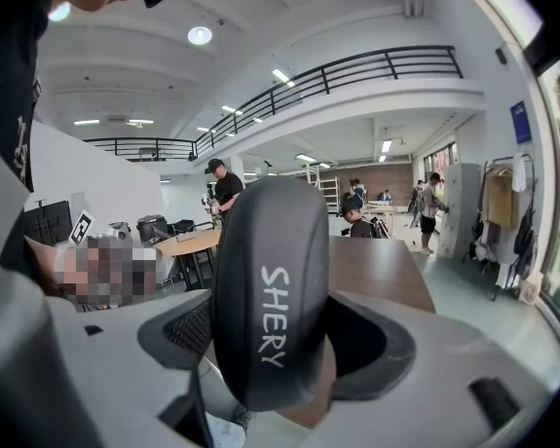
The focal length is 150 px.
Depth to the table at <380, 270>, please. Say it as you would aloud. Answer: two feet
How far does the surface at <202, 158> lie from the point of view of this shot? Say it as you would aloud. Answer: fourteen feet
Say which is more distant from the camera: the surface at <205, 242> or the surface at <343, 117>. Answer: the surface at <343, 117>
Depth reading at the surface at <391, 119>? Say it as you would aloud. Answer: eight feet
Identify the one closer to the camera: the surface at <191, 100> or the surface at <377, 164>. Answer: the surface at <191, 100>
How long would a straight line from the table at <380, 270> to the surface at <205, 242> be? Say it as you would aloud. Answer: five feet
If I'm looking through this camera, how far away is the surface at <153, 114>? Say it as you would aloud. Answer: twelve feet
